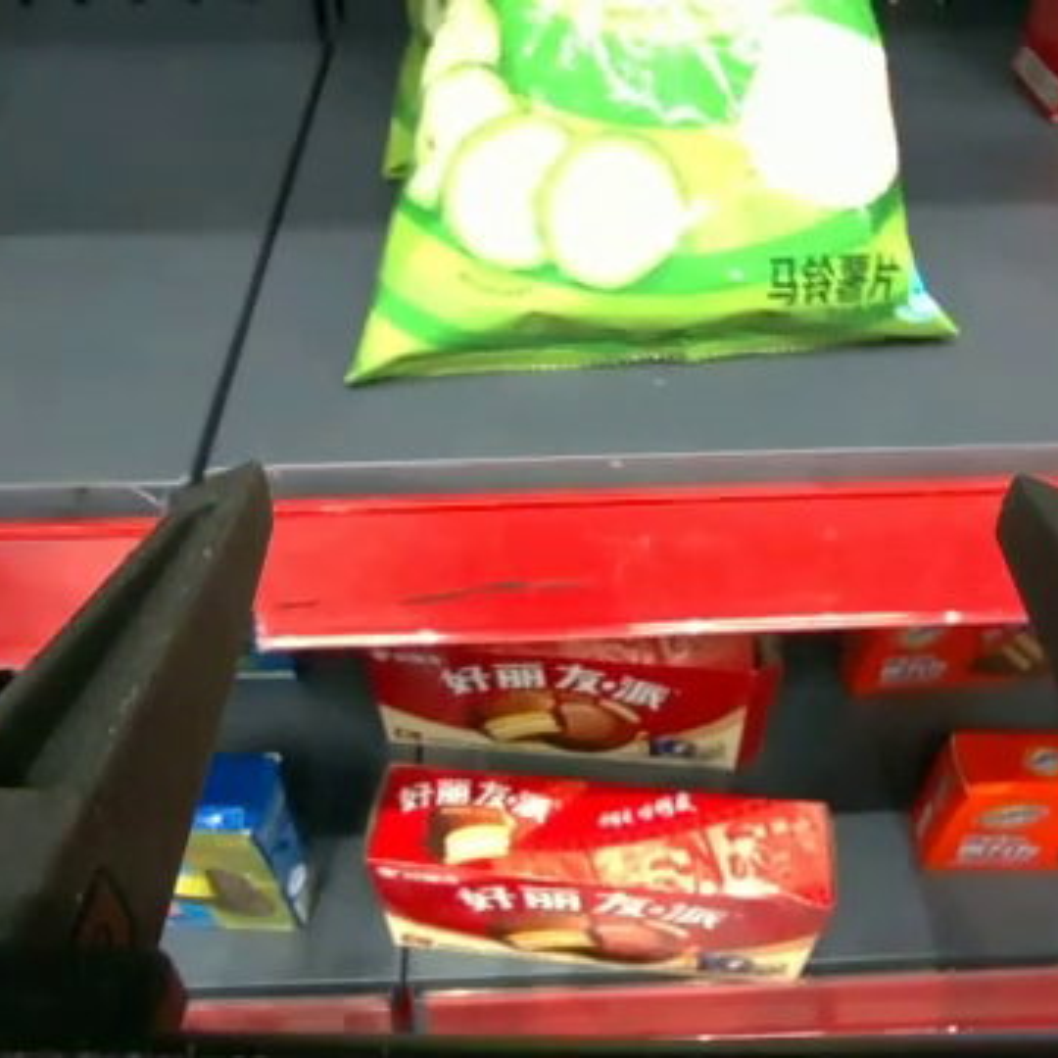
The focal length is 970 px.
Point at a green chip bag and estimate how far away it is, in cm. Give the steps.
Pixel: (653, 201)
Edge pixels: (404, 190), (896, 159)
Size in pixels = sqrt((896 - 404)^2 + (190 - 159)^2) = 493 px
True size: about 13.3 cm
Depth = focal length * true size / size in pixels = 970 * 13.3 / 493 = 26.2 cm
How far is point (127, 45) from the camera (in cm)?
44.2
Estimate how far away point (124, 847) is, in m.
0.080
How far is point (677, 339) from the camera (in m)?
0.276
